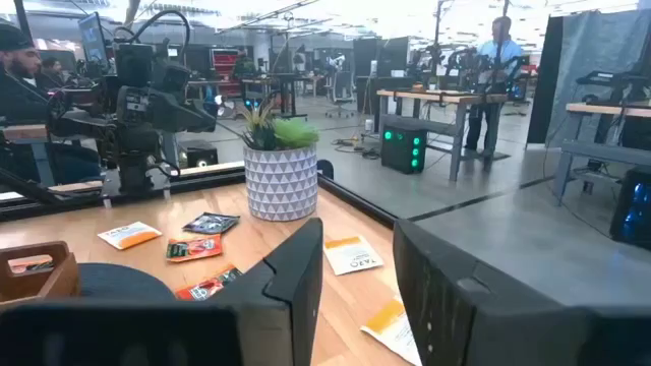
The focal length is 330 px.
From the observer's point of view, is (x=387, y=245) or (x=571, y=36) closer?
(x=387, y=245)

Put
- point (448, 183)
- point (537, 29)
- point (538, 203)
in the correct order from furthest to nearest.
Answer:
point (537, 29) → point (448, 183) → point (538, 203)

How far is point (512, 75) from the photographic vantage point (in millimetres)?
3099

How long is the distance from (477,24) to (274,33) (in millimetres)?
2421

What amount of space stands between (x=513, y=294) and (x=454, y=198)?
2.754 meters

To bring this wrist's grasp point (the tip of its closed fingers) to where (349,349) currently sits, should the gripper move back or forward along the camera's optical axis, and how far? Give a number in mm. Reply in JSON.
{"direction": "forward", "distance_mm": 201}

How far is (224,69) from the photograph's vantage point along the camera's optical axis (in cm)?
424.0

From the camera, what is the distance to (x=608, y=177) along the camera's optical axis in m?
2.559

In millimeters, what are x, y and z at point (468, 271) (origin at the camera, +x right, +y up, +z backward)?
(30, -19, -69)

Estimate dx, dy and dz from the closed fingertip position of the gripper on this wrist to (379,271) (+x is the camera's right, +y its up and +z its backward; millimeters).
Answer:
(61, -97, -321)

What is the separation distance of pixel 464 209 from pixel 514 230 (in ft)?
1.219

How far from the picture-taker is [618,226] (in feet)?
6.516

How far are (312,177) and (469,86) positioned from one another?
9.487ft

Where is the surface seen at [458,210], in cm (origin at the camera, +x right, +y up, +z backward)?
(97.2, -19.9, -240.8)

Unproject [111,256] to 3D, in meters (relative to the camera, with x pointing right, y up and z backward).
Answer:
(-0.299, -0.102, -0.456)

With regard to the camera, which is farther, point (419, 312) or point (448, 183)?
point (448, 183)

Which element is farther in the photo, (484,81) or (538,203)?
(484,81)

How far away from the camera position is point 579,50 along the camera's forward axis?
3.193 metres

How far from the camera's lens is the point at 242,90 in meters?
4.259

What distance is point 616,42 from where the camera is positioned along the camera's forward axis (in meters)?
2.984

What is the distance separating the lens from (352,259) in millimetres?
455

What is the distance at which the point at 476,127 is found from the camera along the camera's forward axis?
3.401 metres

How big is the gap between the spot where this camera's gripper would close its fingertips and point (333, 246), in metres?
0.386

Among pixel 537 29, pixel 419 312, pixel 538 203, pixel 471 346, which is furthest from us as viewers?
pixel 537 29

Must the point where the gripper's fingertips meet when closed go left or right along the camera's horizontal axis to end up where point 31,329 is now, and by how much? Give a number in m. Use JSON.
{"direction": "left", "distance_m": 0.042}

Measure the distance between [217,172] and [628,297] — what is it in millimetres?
1893

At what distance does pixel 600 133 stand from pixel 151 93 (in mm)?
3183
